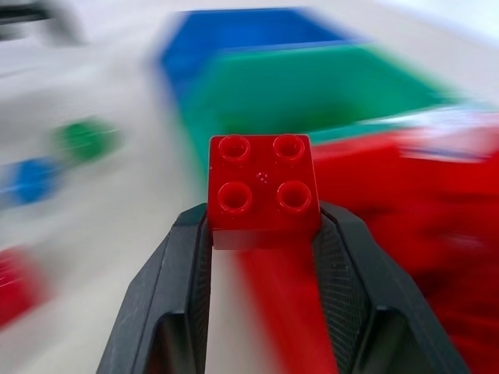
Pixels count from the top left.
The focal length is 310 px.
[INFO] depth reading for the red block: 89 millimetres
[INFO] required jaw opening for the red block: 31 millimetres
